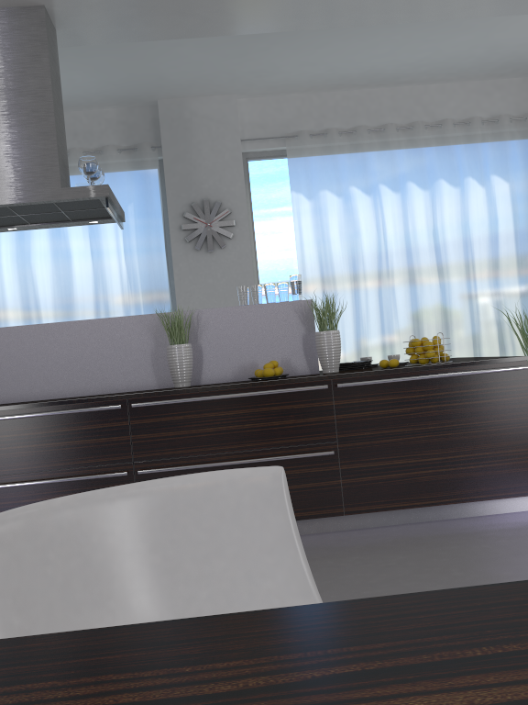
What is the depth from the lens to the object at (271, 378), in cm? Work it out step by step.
Edges: (252, 376), (288, 376)
Actual size across the line of sight ≈ 20.5 cm
Size in pixels = 288 - 252 = 36 px
Focal length ≈ 810 px
Depth = focal length · actual size / size in pixels = 810 · 20.5 / 36 = 461.2 cm
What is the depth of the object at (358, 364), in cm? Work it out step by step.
Edges: (339, 365), (372, 364)
Actual size across the line of sight ≈ 20.5 cm
Size in pixels = √((372 - 339)² + (365 - 364)²) = 33 px
Depth = focal length · actual size / size in pixels = 810 · 20.5 / 33 = 503.2 cm
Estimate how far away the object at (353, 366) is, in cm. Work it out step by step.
Edges: (339, 366), (372, 365)
Actual size across the line of sight ≈ 20.5 cm
Size in pixels = √((372 - 339)² + (366 - 365)²) = 33 px
Depth = focal length · actual size / size in pixels = 810 · 20.5 / 33 = 503.2 cm
